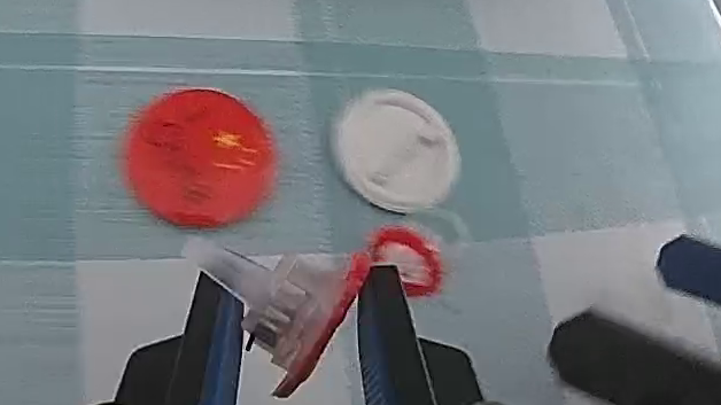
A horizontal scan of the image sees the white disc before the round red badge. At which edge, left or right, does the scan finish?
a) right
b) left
b
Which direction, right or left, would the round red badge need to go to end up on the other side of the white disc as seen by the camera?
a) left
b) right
b
